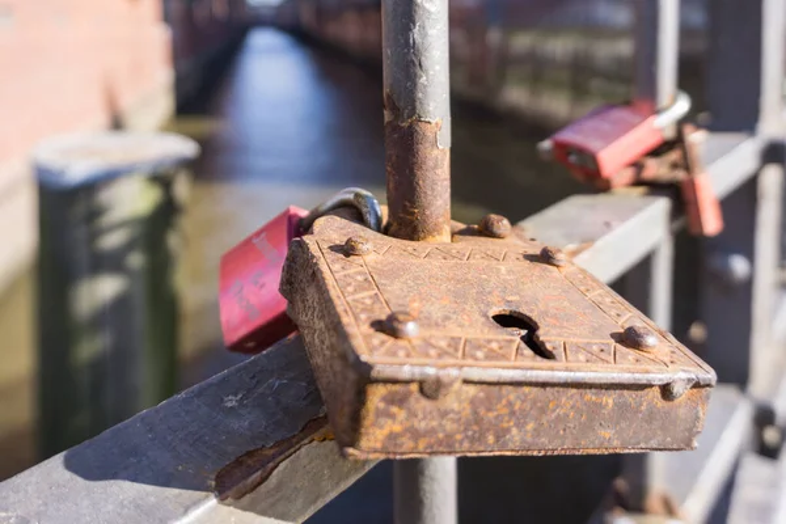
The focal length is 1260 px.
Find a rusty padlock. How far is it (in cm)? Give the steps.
Position in the image: (481, 350)
Edges: (284, 295), (705, 401)
Size in the image = sqrt((705 - 284)**2 + (401 - 295)**2) = 434 px
Real size ~ 10.7 cm
Distance from the camera = focal length * real size / size in the image = 1260 * 10.7 / 434 = 31.1 cm
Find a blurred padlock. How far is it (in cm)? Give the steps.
Position in the image: (265, 273)
Edges: (224, 343), (347, 187)
Size in the image = sqrt((347 - 224)**2 + (343 - 187)**2) = 199 px
Real size ~ 6.1 cm
Distance from the camera = focal length * real size / size in the image = 1260 * 6.1 / 199 = 38.6 cm
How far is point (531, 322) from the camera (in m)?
0.322
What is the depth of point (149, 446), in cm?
31.2
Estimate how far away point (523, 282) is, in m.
0.343
